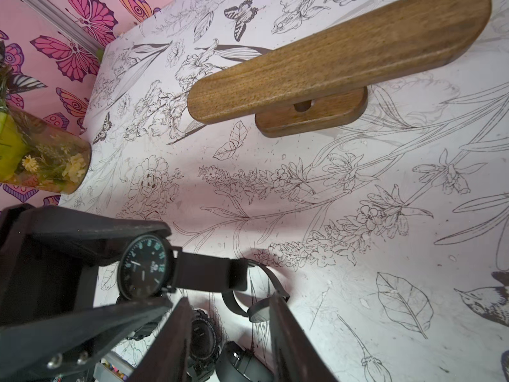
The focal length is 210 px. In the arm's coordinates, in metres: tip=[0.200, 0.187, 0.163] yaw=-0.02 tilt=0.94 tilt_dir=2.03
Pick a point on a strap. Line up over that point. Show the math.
Strap: pixel (210, 274)
Spot straight below the gripper: (312, 287)
Offset right in the picture ≈ -0.034 m
Offset up in the picture ≈ 0.012 m
Picture right, in the arm's axes = (cos(yaw), sin(yaw)) = (cos(-0.02), sin(-0.02)) = (1.000, -0.020)
Picture up, in the arm's axes = (-sin(yaw), cos(yaw)) = (0.020, 1.000)
Move = offset right × picture right + offset up × picture up = -0.034 × (1.000, -0.020) + 0.012 × (0.020, 1.000) = (-0.034, 0.013) m
Target = tip + move = (0.200, 0.187) + (-0.034, 0.013) = (0.166, 0.200) m
Length of the move = √((-0.034)² + 0.013²) = 0.036 m
Lined up before moving (within 0.02 m)? 0.036 ≥ 0.02, so no
